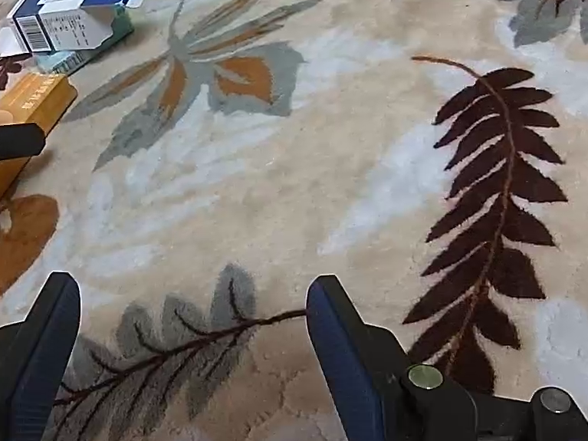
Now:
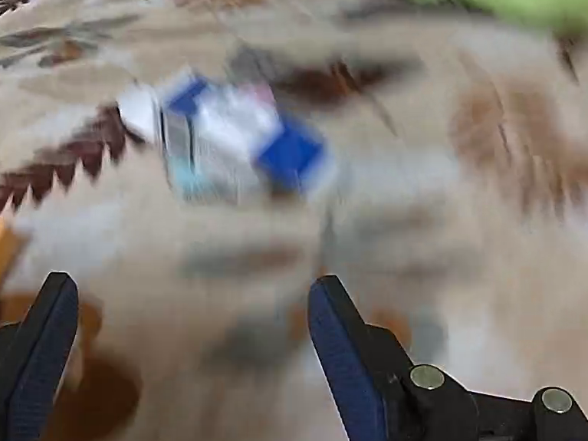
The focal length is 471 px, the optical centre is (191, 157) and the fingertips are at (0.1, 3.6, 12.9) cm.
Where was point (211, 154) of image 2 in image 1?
[59, 28]
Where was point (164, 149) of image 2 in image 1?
[31, 55]
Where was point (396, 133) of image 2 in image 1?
out of view
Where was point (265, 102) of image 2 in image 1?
out of view
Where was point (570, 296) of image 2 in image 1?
out of view
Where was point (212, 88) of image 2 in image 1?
out of view
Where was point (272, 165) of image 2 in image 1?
[105, 6]
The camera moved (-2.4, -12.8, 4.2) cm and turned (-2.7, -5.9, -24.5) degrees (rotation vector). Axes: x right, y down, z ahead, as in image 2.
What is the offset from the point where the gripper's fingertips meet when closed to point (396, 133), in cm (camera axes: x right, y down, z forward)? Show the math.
In image 1: out of view, so can't triangulate
Estimated depth ≈ 31.3 cm
Right of the camera ≈ 14.6 cm
Down from the camera ≈ -1.7 cm
From the fingertips = (right, down, depth) − fingertips = (14.6, -1.7, 31.3) − (0.1, 3.6, 12.9) = (14.5, -5.3, 18.4) cm
Between the fingers? no
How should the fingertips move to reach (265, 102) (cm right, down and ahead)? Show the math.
In image 1: out of view, so can't triangulate
Estimated depth ≈ 33.0 cm
Right of the camera = (x − centre x) × depth / focal length = (265 − 191) × 33.0 / 471 = 5.2 cm
Down from the camera = (y − centre y) × depth / focal length = (102 − 157) × 33.0 / 471 = -3.9 cm
From the fingertips = (right, down, depth) − fingertips = (5.2, -3.9, 33.0) − (0.1, 3.6, 12.9) = (5.1, -7.5, 20.1) cm
Between the fingers? no
